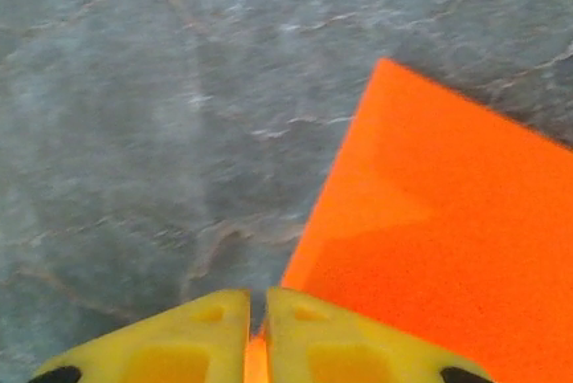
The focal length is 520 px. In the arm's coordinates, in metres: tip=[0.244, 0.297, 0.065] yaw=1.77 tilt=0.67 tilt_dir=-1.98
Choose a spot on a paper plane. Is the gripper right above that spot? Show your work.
Paper plane: at (491, 243)
Going straight down, the gripper lands at: (355, 243)
Error right in the image ≈ 0.032 m
Error up in the image ≈ 0.008 m
Image right, in the arm's axes = (cos(yaw), sin(yaw)) = (cos(1.77), sin(1.77)) = (-0.198, 0.980)
Image up, in the arm's axes = (-sin(yaw), cos(yaw)) = (-0.980, -0.198)
Move = error right · image right + error up · image up = 0.032 · (-0.198, 0.980) + 0.008 · (-0.980, -0.198) = (-0.014, 0.030) m
Target = tip + move = (0.244, 0.297) + (-0.014, 0.030) = (0.230, 0.327) m
Length of the move = √((-0.014)² + 0.030²) = 0.033 m
Lined up (within 0.02 m)? 0.033 ≥ 0.02, so no
